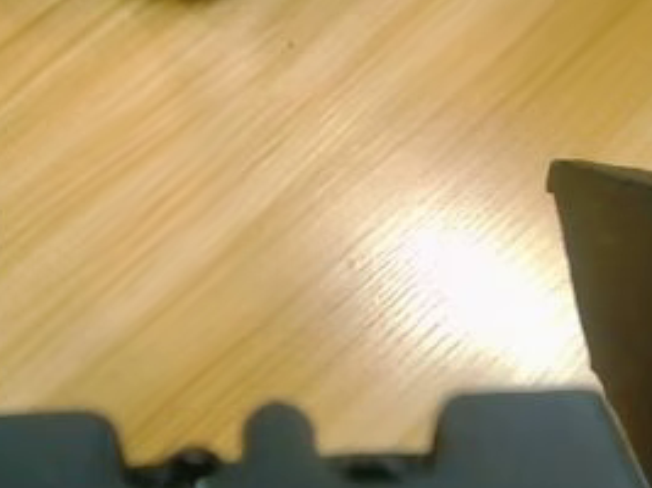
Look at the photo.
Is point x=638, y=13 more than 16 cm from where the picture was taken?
Yes

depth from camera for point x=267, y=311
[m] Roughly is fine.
Depth: 0.27 m.

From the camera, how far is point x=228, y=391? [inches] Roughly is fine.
It's 10 in away.

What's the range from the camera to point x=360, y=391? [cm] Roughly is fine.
That's 27 cm.

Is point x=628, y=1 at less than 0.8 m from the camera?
Yes

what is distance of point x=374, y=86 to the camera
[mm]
It's about 292 mm away.

